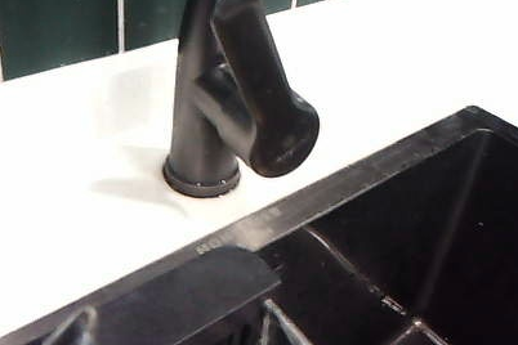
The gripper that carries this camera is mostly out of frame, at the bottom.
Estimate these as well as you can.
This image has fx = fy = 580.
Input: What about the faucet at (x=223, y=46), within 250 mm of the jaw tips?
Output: yep
